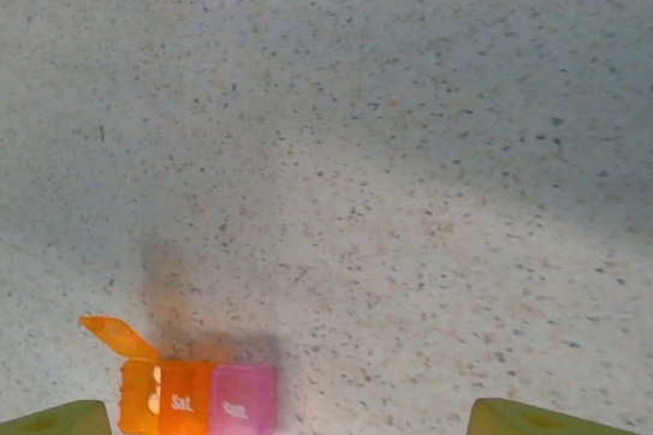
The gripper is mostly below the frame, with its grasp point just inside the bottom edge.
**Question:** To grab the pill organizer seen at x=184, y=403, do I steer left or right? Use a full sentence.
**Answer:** The side of the gripper that the pill organizer seen at x=184, y=403 is on is the left.

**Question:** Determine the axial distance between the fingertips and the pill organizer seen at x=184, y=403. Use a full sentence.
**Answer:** Ignoring sideways offset, the pill organizer seen at x=184, y=403 is ahead of the fingertips along the gripper's axis by 10.8 cm.

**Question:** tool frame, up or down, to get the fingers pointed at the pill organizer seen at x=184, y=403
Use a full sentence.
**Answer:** For pointing at the pill organizer seen at x=184, y=403, the required vertical shift in the gripper's own frame is down.

